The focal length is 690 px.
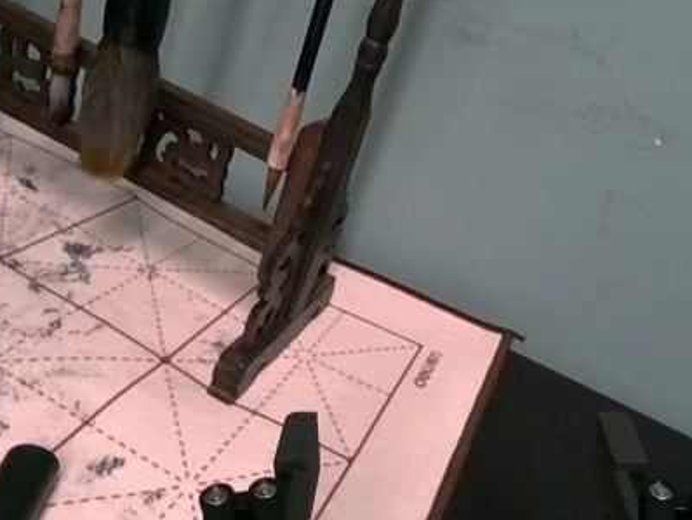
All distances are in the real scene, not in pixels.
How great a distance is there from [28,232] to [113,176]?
7.3 cm

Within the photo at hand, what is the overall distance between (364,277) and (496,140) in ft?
0.397

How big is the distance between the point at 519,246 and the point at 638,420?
127 mm

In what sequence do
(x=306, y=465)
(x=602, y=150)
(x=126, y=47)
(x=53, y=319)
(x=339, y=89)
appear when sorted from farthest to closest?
(x=339, y=89) → (x=602, y=150) → (x=53, y=319) → (x=126, y=47) → (x=306, y=465)

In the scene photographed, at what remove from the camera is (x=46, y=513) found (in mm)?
261

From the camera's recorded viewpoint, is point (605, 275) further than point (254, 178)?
No

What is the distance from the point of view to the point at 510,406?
0.373m

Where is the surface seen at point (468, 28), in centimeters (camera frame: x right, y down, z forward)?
(6.9, -13.1, 37.5)

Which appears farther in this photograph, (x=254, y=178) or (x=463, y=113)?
(x=254, y=178)

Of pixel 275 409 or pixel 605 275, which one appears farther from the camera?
pixel 605 275

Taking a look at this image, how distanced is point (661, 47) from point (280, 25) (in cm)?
22.4

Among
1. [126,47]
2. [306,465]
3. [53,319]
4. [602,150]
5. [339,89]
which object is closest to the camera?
[306,465]

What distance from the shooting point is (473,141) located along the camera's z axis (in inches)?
15.69

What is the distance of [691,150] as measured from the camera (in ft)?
1.157

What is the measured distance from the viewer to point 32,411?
0.961 feet

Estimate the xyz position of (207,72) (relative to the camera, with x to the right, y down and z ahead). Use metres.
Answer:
(-0.088, -0.122, 0.447)

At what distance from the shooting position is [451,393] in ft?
1.196

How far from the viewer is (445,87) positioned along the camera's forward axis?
393 millimetres

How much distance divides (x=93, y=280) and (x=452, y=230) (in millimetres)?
205

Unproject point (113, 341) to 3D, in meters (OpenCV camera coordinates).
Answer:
(-0.107, 0.037, 0.335)

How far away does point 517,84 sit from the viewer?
14.82 inches

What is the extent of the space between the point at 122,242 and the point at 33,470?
0.168 metres

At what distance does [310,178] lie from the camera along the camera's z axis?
31.1 centimetres
